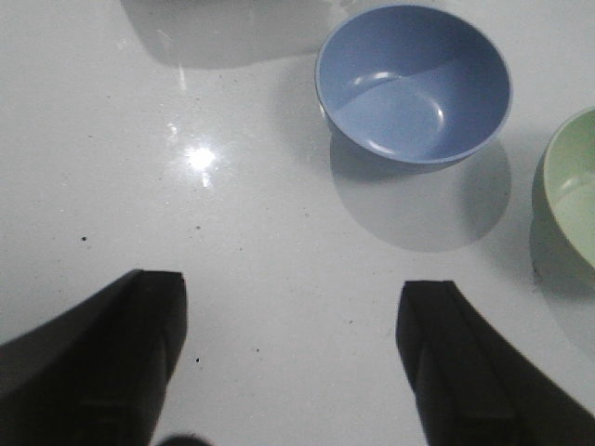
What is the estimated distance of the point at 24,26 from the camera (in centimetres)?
39.5

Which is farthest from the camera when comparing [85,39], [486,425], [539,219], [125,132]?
[85,39]

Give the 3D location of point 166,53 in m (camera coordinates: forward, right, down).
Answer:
(0.387, -0.111, -0.126)

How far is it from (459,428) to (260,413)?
231 millimetres

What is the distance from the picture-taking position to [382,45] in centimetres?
35.7

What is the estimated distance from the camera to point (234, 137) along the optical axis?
355 mm

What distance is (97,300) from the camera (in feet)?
0.304

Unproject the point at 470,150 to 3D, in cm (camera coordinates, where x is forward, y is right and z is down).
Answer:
(28.8, 10.8, -3.2)

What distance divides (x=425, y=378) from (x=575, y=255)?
0.221 meters

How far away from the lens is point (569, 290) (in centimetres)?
31.1

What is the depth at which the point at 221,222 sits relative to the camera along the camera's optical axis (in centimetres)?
32.6

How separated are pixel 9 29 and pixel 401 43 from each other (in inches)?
13.04

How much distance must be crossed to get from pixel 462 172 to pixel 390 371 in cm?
15.6

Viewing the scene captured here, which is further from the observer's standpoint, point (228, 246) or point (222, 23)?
point (222, 23)

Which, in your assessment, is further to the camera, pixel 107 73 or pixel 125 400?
pixel 107 73

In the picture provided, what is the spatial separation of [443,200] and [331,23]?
188mm

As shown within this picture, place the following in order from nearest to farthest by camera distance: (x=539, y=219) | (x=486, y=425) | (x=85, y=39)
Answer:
(x=486, y=425) → (x=539, y=219) → (x=85, y=39)

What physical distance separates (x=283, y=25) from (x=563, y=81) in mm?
241

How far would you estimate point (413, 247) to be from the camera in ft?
1.055

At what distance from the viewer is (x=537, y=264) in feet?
1.042

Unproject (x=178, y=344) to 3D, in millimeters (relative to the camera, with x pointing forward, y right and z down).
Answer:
(107, -28, 33)

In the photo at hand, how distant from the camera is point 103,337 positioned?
86mm

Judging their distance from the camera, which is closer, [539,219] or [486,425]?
[486,425]
